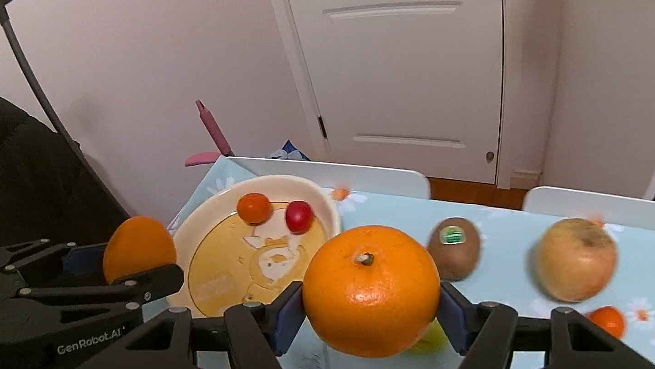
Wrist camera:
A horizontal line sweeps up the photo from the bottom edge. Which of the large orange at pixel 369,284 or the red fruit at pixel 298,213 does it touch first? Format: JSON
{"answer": "the large orange"}
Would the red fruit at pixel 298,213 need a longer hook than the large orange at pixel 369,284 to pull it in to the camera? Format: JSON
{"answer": "yes"}
